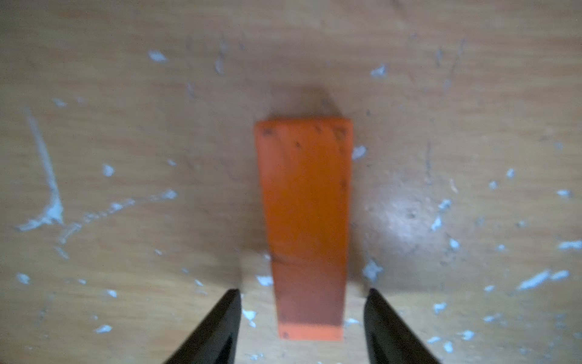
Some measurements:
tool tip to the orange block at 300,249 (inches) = 1.2
